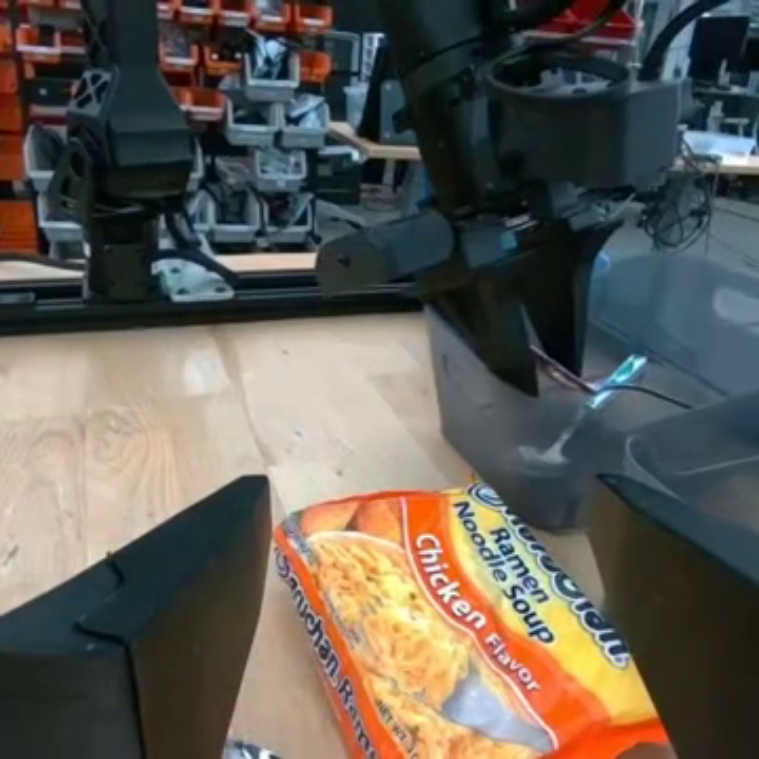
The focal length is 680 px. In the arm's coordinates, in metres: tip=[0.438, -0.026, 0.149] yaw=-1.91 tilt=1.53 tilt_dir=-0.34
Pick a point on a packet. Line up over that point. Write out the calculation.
Packet: pixel (473, 656)
Spot straight below the gripper: below the image
Gap right in the image ≈ 0.031 m
Gap up in the image ≈ 0.082 m
Image right, in the arm's axes = (cos(yaw), sin(yaw)) = (cos(-1.91), sin(-1.91)) = (-0.333, -0.943)
Image up, in the arm's axes = (-sin(yaw), cos(yaw)) = (0.943, -0.333)
Move = gap right * image right + gap up * image up = 0.031 * (-0.333, -0.943) + 0.082 * (0.943, -0.333) = (0.067, -0.057) m
Goal = tip + move = (0.438, -0.026) + (0.067, -0.057) = (0.505, -0.083) m
Length of the move = sqrt(0.067^2 + (-0.057)^2) = 0.088 m
Lined up already (within 0.02 m)? 0.088 >= 0.02, so no
